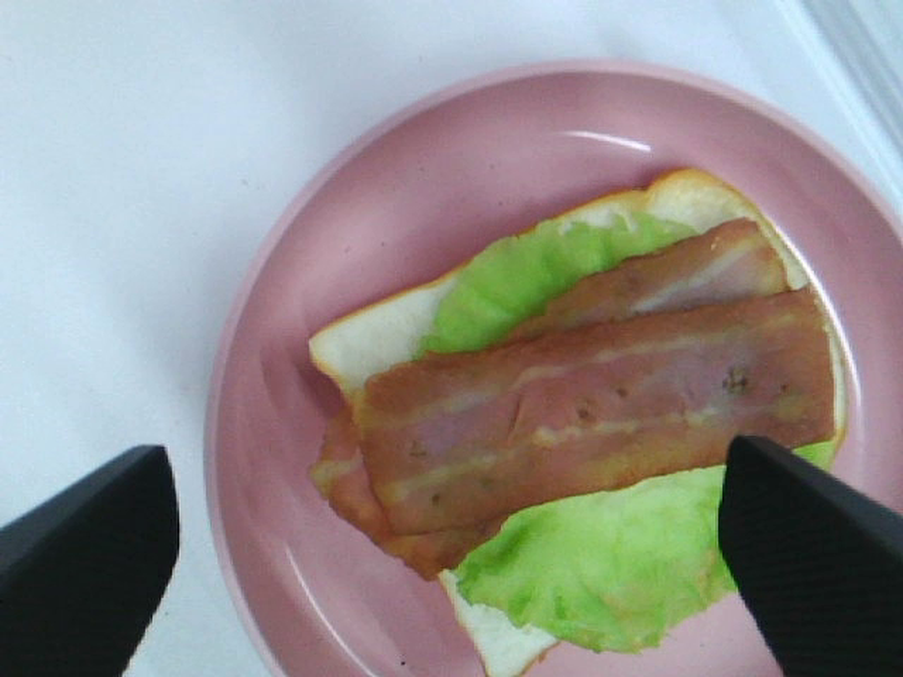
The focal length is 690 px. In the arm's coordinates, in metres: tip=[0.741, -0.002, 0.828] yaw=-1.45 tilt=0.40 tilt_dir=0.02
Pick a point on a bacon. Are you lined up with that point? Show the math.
Bacon: pixel (481, 436)
Going straight down, the gripper lands at: (434, 437)
Error right in the image ~ 0.012 m
Error up in the image ~ 0.000 m
Image right, in the arm's axes = (cos(yaw), sin(yaw)) = (cos(-1.45), sin(-1.45)) = (0.121, -0.993)
Image up, in the arm's axes = (-sin(yaw), cos(yaw)) = (0.993, 0.121)
Move = error right * image right + error up * image up = 0.012 * (0.121, -0.993) + 0.000 * (0.993, 0.121) = (0.001, -0.012) m
Goal = tip + move = (0.741, -0.002) + (0.001, -0.012) = (0.742, -0.014) m
Length of the move = sqrt(0.001**2 + (-0.012)**2) = 0.012 m
Lined up (within 0.02 m)? 0.012 < 0.02, so yes
